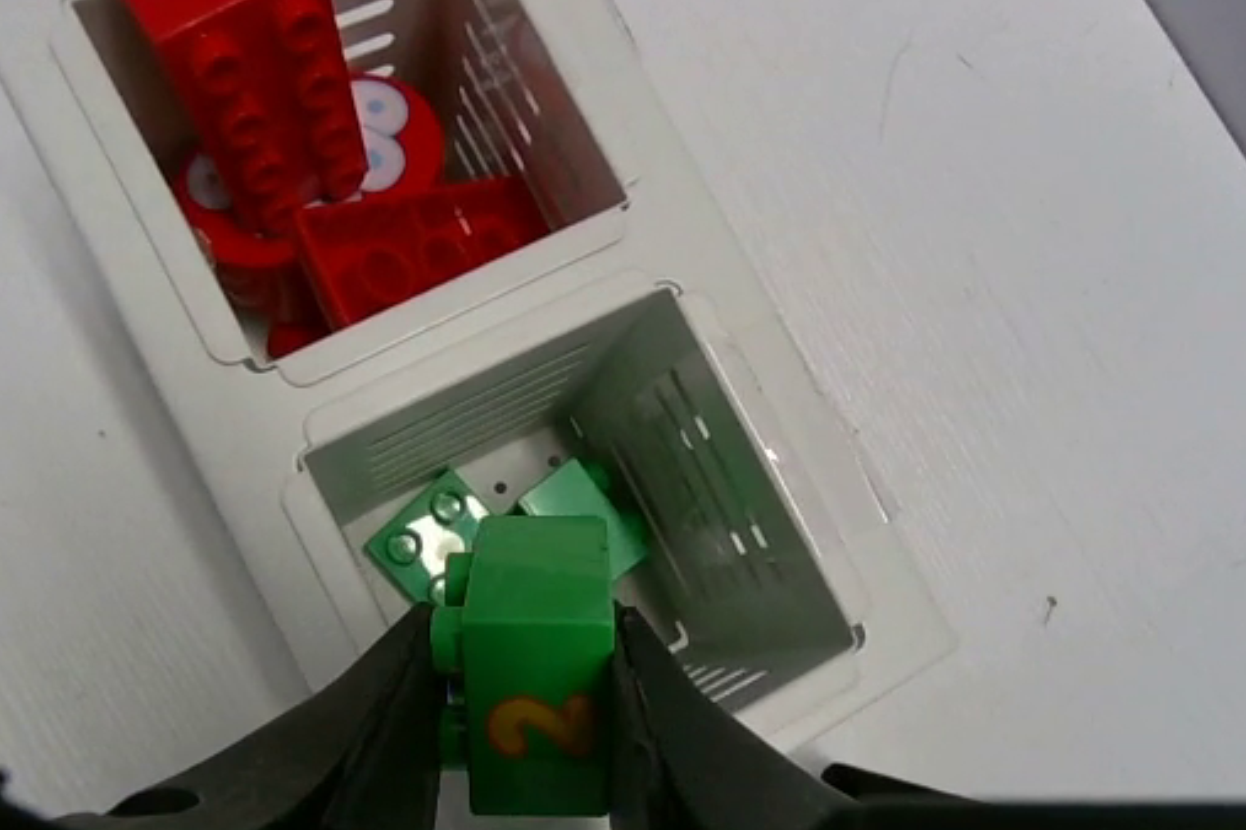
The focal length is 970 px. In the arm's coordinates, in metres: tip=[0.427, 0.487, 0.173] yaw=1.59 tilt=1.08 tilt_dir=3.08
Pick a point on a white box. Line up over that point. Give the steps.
White box: at (728, 448)
Where the gripper would land: (527, 629)
Error right in the picture ≈ 0.042 m
Error up in the picture ≈ 0.038 m
Picture right, in the arm's axes = (cos(yaw), sin(yaw)) = (cos(1.59), sin(1.59)) = (-0.019, 1.000)
Picture up, in the arm's axes = (-sin(yaw), cos(yaw)) = (-1.000, -0.019)
Move = error right × picture right + error up × picture up = 0.042 × (-0.019, 1.000) + 0.038 × (-1.000, -0.019) = (-0.039, 0.041) m
New position = tip + move = (0.427, 0.487) + (-0.039, 0.041) = (0.388, 0.528) m
Length of the move = √((-0.039)² + 0.041²) = 0.057 m
Lined up to begin with (within 0.02 m)? 0.057 ≥ 0.02, so no
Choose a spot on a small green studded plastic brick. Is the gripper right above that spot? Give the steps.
Small green studded plastic brick: at (433, 526)
Where the gripper would land: (527, 629)
Error right in the picture ≈ -0.012 m
Error up in the picture ≈ 0.036 m
Picture right, in the arm's axes = (cos(yaw), sin(yaw)) = (cos(1.59), sin(1.59)) = (-0.019, 1.000)
Picture up, in the arm's axes = (-sin(yaw), cos(yaw)) = (-1.000, -0.019)
Move = error right × picture right + error up × picture up = -0.012 × (-0.019, 1.000) + 0.036 × (-1.000, -0.019) = (-0.036, -0.013) m
New position = tip + move = (0.427, 0.487) + (-0.036, -0.013) = (0.391, 0.474) m
Length of the move = √((-0.036)² + (-0.013)²) = 0.038 m
Lined up (within 0.02 m)? 0.038 ≥ 0.02, so no
